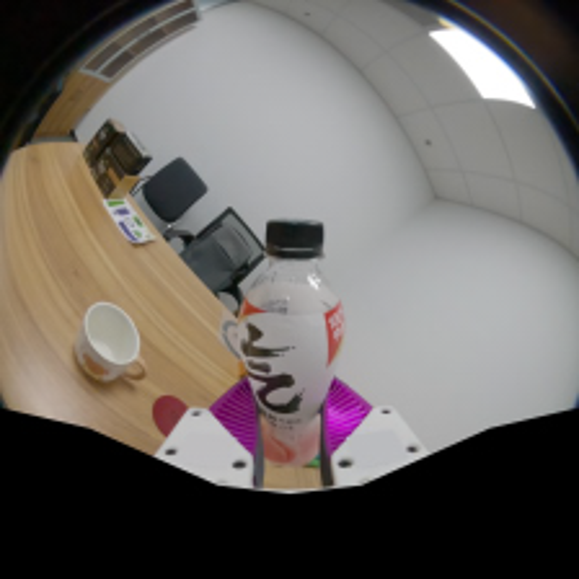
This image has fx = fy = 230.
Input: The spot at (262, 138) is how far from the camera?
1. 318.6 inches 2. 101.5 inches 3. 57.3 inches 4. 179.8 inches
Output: 3
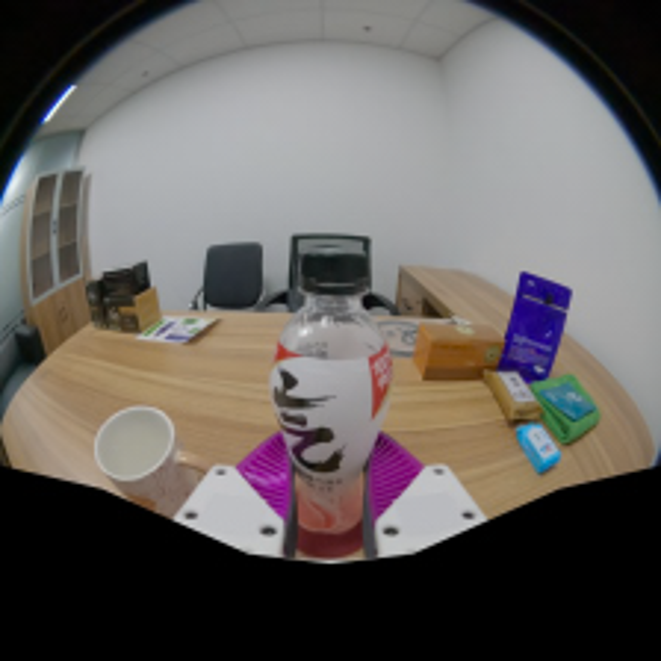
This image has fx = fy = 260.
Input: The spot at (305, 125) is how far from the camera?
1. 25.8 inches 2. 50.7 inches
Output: 2
